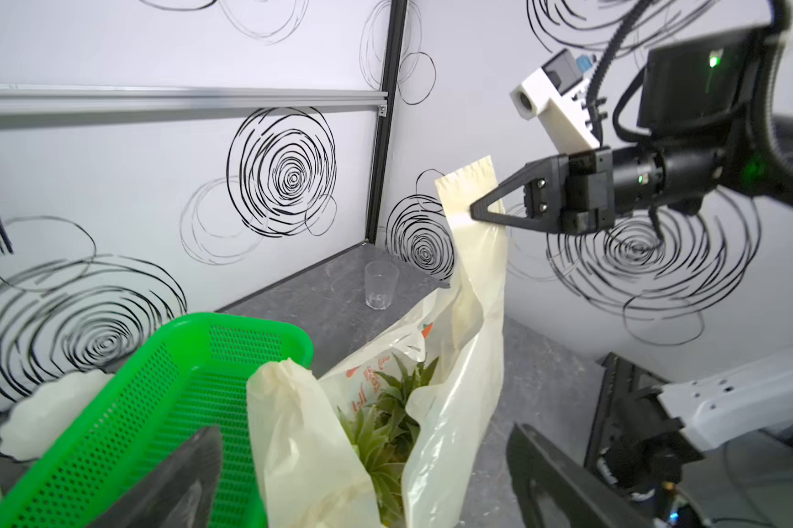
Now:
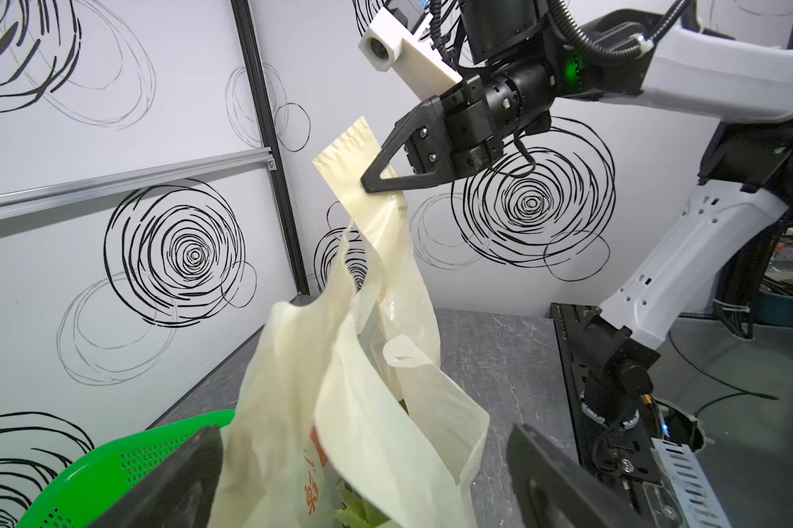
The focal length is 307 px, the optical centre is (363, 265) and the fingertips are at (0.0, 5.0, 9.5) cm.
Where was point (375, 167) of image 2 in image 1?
[487, 200]
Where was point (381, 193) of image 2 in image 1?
[484, 222]
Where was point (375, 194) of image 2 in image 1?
[479, 222]
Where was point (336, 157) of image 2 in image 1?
[455, 183]
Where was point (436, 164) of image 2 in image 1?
[543, 214]
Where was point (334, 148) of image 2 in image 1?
[455, 175]
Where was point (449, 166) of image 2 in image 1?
[556, 219]
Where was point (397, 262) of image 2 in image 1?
[484, 287]
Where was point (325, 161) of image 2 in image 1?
[444, 183]
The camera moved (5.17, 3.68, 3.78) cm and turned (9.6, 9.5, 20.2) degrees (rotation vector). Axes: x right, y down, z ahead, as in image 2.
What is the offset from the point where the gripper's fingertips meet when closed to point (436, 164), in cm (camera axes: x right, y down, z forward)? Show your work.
Same point in image 1: (543, 214)
Lens distortion: small, but non-square pixels can throw off triangulation
Depth by eye ≈ 26.6 cm
Right of the camera ≈ 6.4 cm
Down from the camera ≈ -8.1 cm
Offset = (right, down, depth) − fingertips = (6.4, -8.1, 26.6) − (0.0, 5.0, 9.5) = (6.4, -13.1, 17.1) cm
Is that point where the fingertips would close? no
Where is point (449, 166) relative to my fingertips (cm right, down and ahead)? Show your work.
Same point in image 1: (556, 219)
Lens distortion: small, but non-square pixels can throw off triangulation
Depth by eye ≈ 26.7 cm
Right of the camera ≈ 7.5 cm
Down from the camera ≈ -8.1 cm
Offset = (right, down, depth) − fingertips = (7.5, -8.1, 26.7) − (0.0, 5.0, 9.5) = (7.5, -13.1, 17.2) cm
Is that point where the fingertips would close? no
